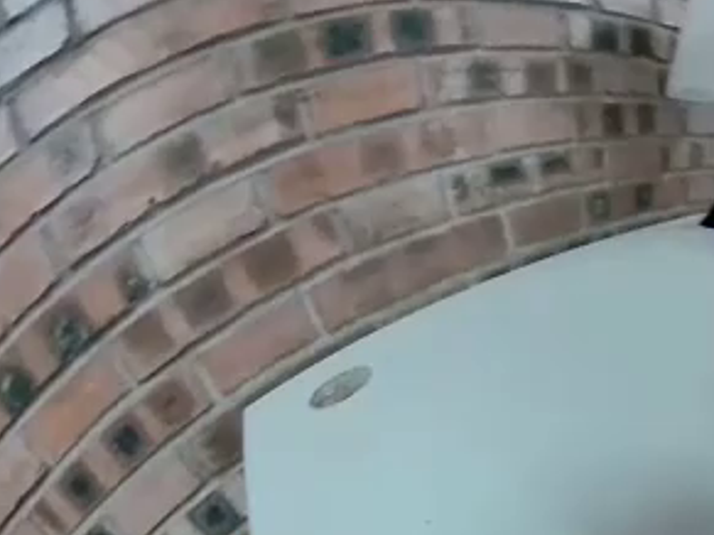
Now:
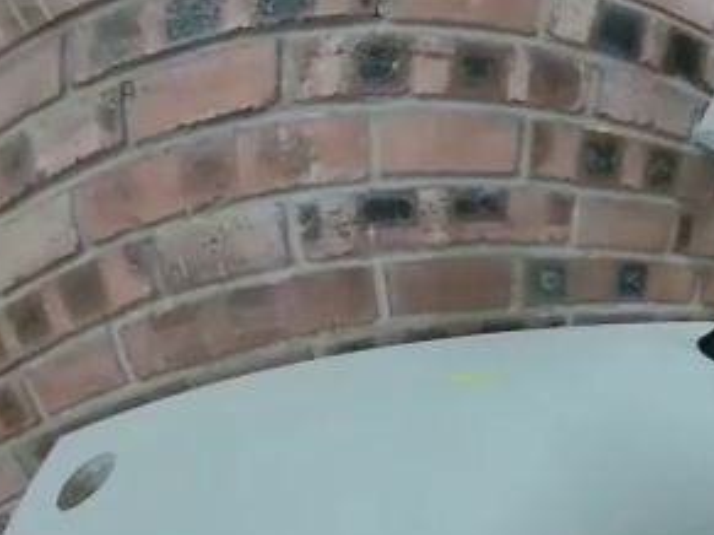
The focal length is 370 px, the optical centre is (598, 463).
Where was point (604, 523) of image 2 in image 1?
out of view
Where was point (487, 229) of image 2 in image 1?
[561, 178]
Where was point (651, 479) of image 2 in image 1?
out of view
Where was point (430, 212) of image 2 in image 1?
[530, 172]
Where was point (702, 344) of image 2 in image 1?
[706, 223]
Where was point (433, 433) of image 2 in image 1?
[613, 280]
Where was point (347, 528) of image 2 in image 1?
[620, 310]
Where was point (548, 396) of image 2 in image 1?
[652, 258]
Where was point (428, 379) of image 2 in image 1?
[574, 269]
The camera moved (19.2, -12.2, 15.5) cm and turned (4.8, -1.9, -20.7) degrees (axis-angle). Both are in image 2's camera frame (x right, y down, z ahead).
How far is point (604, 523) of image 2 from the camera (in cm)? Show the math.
In image 1: out of view, so can't triangulate
Depth by eye ≈ 18.7 cm
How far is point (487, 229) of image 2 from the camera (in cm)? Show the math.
In image 1: (561, 178)
Lens distortion: too large to triangulate
Depth by eye ≈ 28.7 cm
